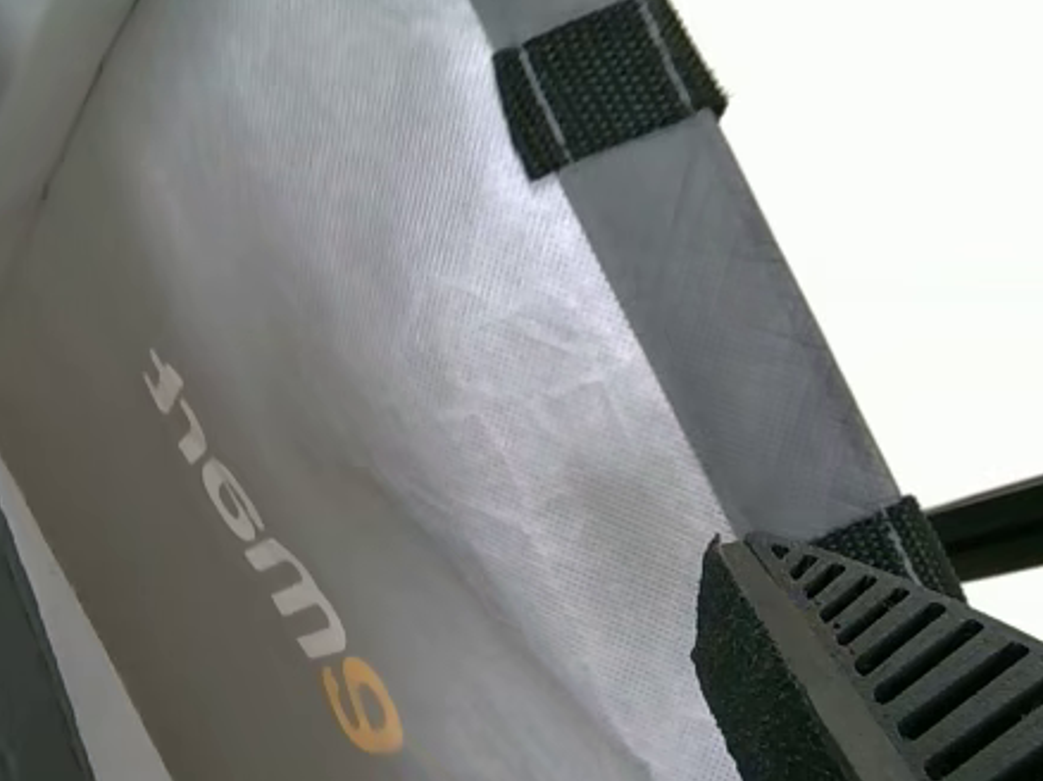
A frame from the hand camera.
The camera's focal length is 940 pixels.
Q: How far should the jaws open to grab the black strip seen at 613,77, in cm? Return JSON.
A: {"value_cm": 2.3}
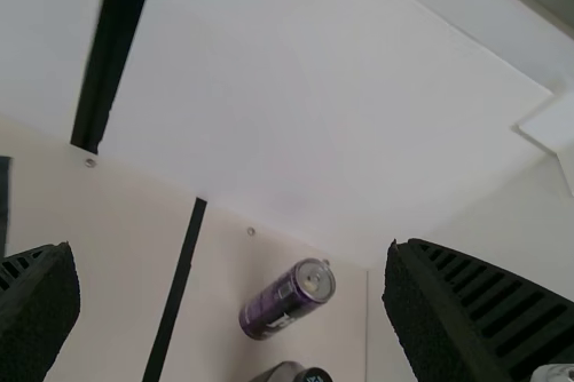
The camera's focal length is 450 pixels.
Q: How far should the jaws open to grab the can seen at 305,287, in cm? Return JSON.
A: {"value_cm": 5.2}
